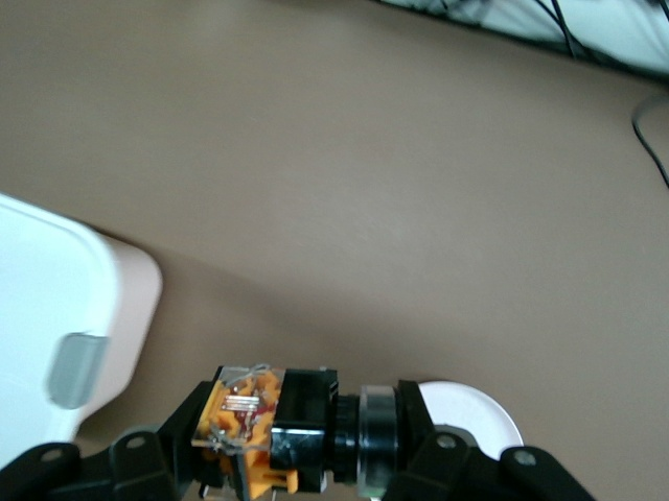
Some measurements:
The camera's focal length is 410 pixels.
Comparing the surface at 52,367 and the surface at 394,473, the smaller distance from the camera belongs to the surface at 394,473.
The scene depth at the surface at 155,213 is 51 cm.
The surface at 155,213 and the surface at 445,251 sit about 36 cm from each other.
Between the surface at 555,33 and the surface at 89,251, the object deeper in the scene is the surface at 555,33.
Straight-line distance, the surface at 481,343 to the surface at 394,473: 39 cm.
